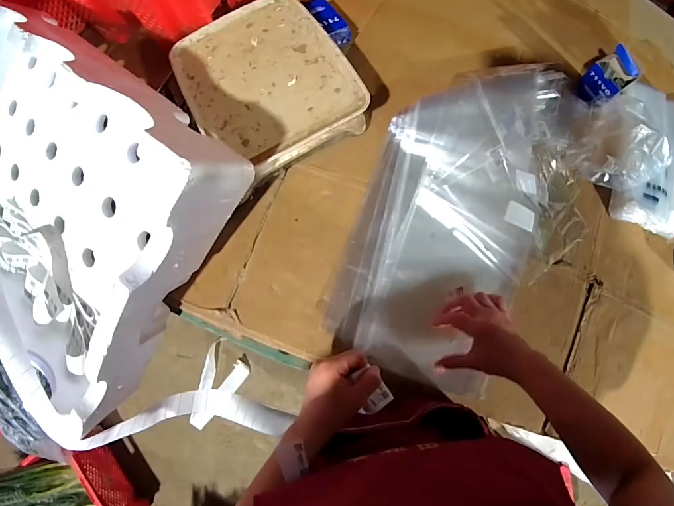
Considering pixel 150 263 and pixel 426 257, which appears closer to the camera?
pixel 150 263

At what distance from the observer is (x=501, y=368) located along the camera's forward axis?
0.445m

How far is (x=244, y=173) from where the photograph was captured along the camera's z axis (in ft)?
1.481

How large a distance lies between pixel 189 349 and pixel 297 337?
3.380 ft

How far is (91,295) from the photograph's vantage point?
0.543 metres

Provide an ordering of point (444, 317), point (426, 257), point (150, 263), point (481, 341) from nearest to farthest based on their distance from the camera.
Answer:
point (150, 263) → point (481, 341) → point (444, 317) → point (426, 257)

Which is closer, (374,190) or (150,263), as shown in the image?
(150,263)

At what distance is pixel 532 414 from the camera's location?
1.682ft

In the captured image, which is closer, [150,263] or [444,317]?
[150,263]

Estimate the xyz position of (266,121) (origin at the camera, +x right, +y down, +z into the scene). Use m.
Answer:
(-0.096, -0.177, 0.521)

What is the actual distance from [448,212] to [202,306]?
381 millimetres

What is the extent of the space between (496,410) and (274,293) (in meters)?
0.358

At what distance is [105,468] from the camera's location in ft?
3.933

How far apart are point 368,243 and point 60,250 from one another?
1.611ft

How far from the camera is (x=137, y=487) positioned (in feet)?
4.102

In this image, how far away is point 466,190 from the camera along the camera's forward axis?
569 millimetres

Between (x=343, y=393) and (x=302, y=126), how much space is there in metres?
0.333

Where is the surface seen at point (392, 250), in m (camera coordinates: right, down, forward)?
(0.078, -0.004, 0.567)

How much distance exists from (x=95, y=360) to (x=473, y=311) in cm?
46.8

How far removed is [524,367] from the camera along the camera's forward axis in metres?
0.425

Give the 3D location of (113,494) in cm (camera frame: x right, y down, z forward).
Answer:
(-85.5, 84.0, 113.3)

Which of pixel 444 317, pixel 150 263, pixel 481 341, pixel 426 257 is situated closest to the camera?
pixel 150 263

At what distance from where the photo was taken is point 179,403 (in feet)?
2.230
